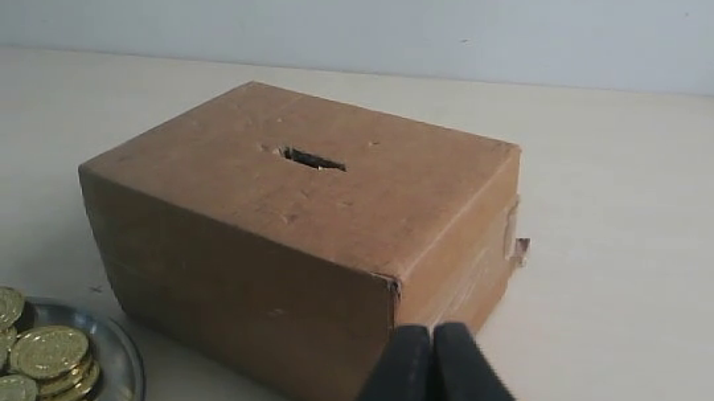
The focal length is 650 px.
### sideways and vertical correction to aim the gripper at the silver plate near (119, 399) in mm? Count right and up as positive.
(-152, -142)

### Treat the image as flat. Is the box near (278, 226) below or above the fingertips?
above

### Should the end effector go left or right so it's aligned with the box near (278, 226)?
left

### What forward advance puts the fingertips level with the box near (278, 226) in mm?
164

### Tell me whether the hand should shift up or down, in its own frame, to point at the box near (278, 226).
down

